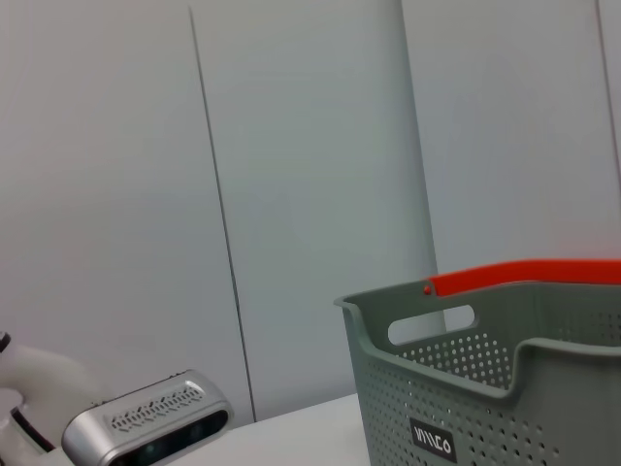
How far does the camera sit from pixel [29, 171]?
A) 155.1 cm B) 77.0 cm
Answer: B
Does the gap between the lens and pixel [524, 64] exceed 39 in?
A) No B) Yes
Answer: A
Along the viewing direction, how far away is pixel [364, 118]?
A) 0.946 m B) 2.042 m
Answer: A
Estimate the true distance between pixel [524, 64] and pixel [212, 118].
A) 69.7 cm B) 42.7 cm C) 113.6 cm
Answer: B
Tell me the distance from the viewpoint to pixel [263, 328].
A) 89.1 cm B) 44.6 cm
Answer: A
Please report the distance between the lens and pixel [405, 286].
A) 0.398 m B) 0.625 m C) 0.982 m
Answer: B
